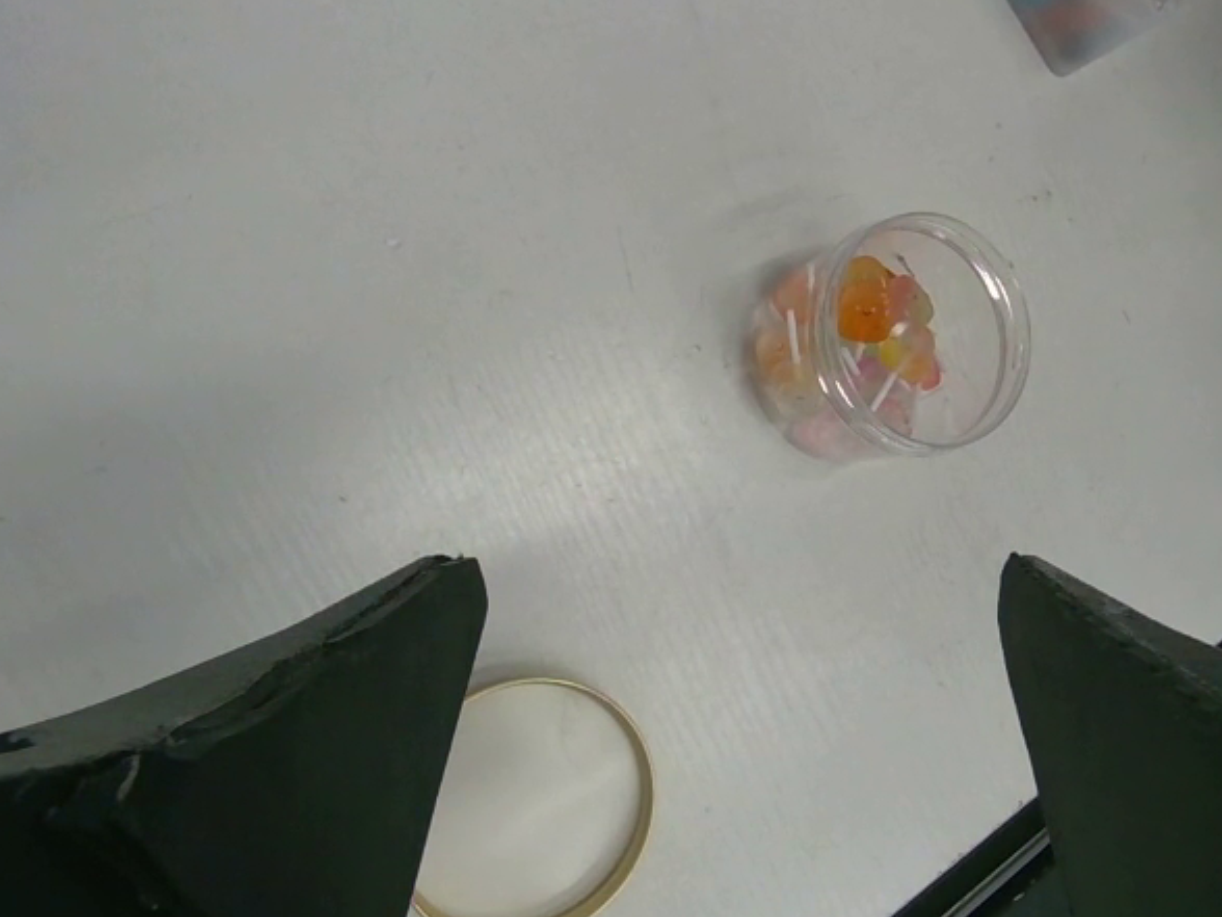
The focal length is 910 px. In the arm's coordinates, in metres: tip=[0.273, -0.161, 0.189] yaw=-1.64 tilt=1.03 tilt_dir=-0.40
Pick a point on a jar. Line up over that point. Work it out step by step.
Jar: at (894, 327)
Where the gripper would land: (502, 555)
Gap right in the picture ≈ 0.126 m
Gap up in the picture ≈ 0.080 m
Picture right, in the arm's axes = (cos(yaw), sin(yaw)) = (cos(-1.64), sin(-1.64)) = (-0.069, -0.998)
Picture up, in the arm's axes = (-sin(yaw), cos(yaw)) = (0.998, -0.069)
Move = gap right · picture right + gap up · picture up = 0.126 · (-0.069, -0.998) + 0.080 · (0.998, -0.069) = (0.071, -0.131) m
New position = tip + move = (0.273, -0.161) + (0.071, -0.131) = (0.344, -0.292) m
Distance to move = √(0.071² + (-0.131)²) = 0.149 m
Lined up before the move (within 0.02 m)? 0.149 ≥ 0.02, so no
